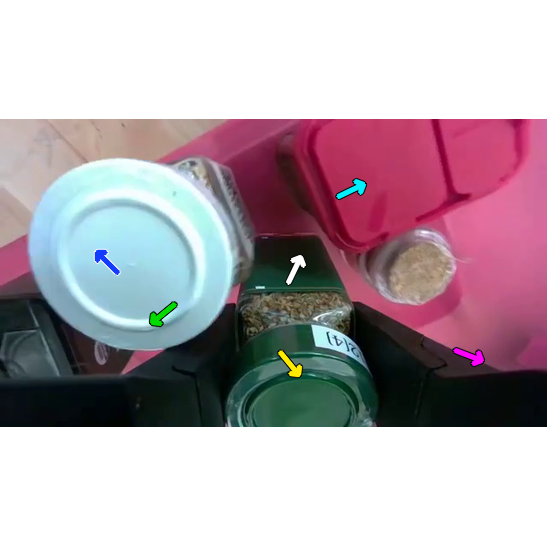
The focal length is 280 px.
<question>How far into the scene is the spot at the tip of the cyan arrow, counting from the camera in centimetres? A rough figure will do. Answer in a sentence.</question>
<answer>The spot at the tip of the cyan arrow sits about 8 cm away.</answer>
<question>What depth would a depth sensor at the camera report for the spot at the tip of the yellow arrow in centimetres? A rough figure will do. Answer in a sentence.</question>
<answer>It's roughly 7 cm from the lens.</answer>
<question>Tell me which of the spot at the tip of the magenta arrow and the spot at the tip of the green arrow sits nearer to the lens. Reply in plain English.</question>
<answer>Looks like the spot at the tip of the green arrow.</answer>
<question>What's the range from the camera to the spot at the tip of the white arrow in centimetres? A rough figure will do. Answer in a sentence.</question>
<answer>It's 12 cm away.</answer>
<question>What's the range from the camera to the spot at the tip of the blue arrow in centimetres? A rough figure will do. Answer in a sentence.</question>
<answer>Its depth is about 6 cm.</answer>
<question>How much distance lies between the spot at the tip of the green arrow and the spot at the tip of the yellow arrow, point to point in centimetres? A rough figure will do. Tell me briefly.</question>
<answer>Straight line: 4 cm.</answer>
